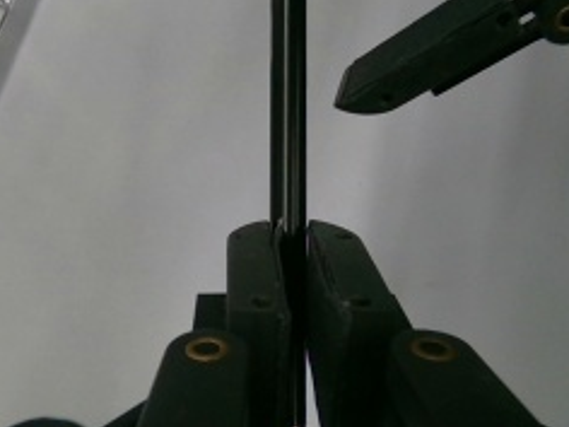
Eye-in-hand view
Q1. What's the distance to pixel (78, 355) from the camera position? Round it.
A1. 22 centimeters

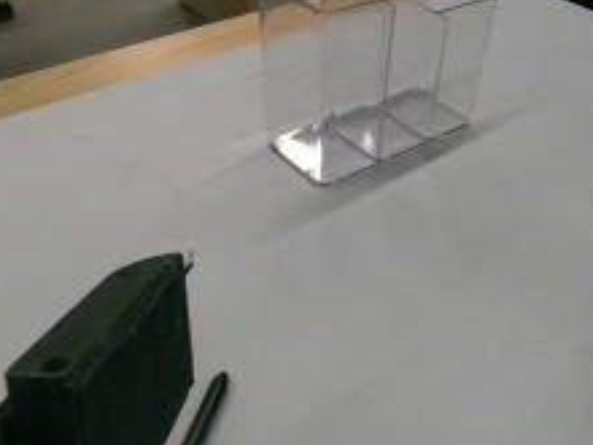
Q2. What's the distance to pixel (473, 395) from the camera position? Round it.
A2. 23 centimeters

